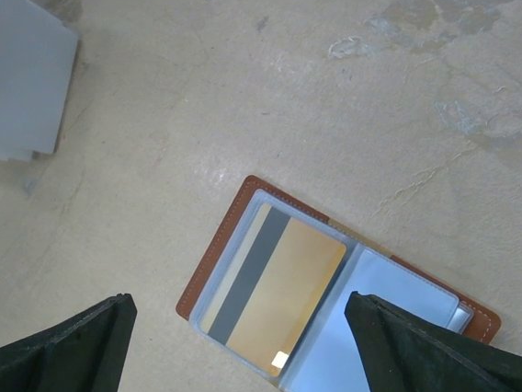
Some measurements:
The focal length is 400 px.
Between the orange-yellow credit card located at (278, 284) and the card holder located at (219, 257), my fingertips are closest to the orange-yellow credit card.
